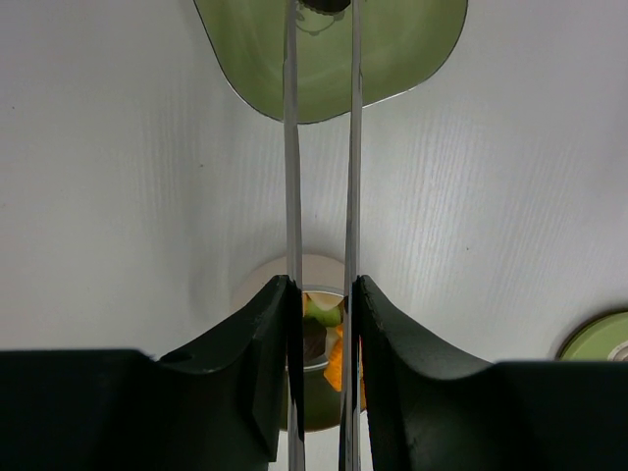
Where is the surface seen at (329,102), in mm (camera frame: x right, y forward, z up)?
(7, 249, 87)

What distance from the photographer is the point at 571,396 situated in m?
0.031

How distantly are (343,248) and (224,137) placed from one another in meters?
0.117

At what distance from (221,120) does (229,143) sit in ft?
0.052

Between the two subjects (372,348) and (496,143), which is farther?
(496,143)

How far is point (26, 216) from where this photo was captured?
26.4 centimetres

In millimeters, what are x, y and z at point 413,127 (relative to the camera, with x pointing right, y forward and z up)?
(66, 265, 76)

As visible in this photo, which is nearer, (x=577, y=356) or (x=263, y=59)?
(x=263, y=59)

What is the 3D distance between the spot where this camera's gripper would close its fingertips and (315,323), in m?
0.145

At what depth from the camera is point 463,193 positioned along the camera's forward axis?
28.6cm

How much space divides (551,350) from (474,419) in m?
0.384

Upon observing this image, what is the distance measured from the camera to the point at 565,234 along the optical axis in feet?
1.000

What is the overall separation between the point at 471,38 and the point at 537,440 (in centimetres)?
27.5

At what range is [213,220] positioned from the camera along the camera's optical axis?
0.277m

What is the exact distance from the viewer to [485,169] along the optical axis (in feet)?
0.919

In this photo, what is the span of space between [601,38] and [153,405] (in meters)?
0.336

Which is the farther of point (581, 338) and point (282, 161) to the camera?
point (581, 338)

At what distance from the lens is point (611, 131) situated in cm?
27.8

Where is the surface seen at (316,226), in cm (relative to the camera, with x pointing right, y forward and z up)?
(-0.2, 28.5, 0.7)

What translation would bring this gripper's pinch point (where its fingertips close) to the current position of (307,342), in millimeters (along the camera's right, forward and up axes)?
(-9, 130, -59)

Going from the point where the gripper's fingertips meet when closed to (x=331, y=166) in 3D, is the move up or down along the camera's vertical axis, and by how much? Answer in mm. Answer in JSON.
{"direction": "up", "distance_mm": 68}

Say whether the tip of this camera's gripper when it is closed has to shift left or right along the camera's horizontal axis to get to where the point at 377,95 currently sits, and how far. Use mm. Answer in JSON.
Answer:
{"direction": "right", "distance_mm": 38}

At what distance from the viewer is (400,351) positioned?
73 millimetres

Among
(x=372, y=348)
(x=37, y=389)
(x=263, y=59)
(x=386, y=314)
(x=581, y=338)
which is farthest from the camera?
(x=581, y=338)

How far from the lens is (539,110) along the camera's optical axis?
0.268 m

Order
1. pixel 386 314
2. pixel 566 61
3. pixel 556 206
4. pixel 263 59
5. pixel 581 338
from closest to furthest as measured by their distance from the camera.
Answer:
pixel 386 314 → pixel 263 59 → pixel 566 61 → pixel 556 206 → pixel 581 338

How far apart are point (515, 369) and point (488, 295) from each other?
314 millimetres
